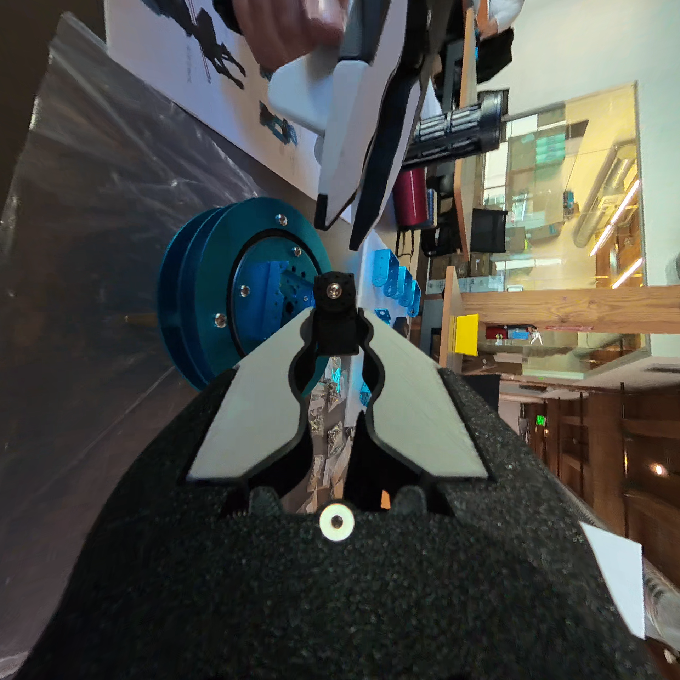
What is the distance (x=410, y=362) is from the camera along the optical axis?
9.6cm

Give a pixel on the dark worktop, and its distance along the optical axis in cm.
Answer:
[37, 44], 12.6 cm

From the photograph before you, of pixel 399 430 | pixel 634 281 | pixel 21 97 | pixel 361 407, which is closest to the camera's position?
pixel 399 430

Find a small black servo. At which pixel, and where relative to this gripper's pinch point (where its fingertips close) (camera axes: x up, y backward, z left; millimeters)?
(336, 323), offset (-7, 17, 1)

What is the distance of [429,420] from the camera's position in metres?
0.08

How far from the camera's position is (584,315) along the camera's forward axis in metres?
2.15

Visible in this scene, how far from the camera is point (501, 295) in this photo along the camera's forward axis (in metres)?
2.45

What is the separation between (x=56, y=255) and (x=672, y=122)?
18.975 feet

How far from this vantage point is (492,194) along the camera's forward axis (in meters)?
4.34

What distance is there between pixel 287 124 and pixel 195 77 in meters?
0.10

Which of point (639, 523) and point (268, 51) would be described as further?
point (639, 523)

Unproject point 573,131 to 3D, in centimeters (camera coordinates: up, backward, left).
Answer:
(288.8, -395.4, -324.2)

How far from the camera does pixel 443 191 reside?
160.2 cm

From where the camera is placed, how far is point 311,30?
5.40 inches

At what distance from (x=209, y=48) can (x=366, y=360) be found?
0.822 ft

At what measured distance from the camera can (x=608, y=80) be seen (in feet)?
12.36

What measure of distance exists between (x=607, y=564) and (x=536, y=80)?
5.96 m

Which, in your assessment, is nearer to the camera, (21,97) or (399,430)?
(399,430)

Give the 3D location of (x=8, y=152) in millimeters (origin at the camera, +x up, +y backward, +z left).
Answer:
(79, -119, 139)
